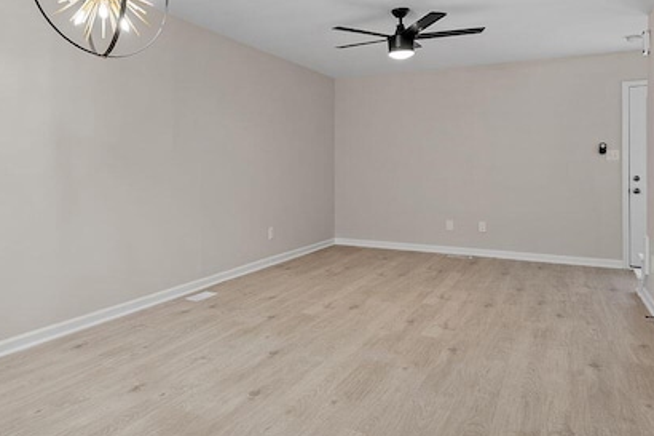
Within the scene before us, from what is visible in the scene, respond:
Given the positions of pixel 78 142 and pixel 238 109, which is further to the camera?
pixel 238 109

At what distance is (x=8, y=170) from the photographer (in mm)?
2853

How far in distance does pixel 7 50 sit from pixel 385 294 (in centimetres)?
340

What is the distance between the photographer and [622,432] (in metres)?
2.31

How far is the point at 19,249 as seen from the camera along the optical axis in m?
2.97

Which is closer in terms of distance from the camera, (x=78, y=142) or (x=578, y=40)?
(x=78, y=142)

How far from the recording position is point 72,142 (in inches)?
127

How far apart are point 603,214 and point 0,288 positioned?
19.2ft

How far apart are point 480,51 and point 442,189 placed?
5.98 ft

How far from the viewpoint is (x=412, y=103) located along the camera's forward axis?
664 centimetres

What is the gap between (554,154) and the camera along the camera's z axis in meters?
6.05

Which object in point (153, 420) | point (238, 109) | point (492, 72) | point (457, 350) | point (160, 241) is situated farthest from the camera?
point (492, 72)

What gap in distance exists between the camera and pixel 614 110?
5737 millimetres

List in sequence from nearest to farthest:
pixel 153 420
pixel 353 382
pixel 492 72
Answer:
pixel 153 420, pixel 353 382, pixel 492 72

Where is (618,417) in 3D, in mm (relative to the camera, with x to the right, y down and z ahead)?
(1278, 870, 2441)

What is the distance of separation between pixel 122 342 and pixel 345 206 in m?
4.41

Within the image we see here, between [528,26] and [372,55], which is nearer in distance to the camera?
[528,26]

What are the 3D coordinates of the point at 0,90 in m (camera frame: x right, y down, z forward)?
(-1.92, -0.75, 2.76)

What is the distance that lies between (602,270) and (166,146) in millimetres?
4686

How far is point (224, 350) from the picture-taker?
3.11 m

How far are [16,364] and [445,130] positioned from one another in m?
5.33

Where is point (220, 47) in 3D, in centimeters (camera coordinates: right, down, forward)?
(-103, -166, 470)

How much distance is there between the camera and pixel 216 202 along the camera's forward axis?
4749 millimetres
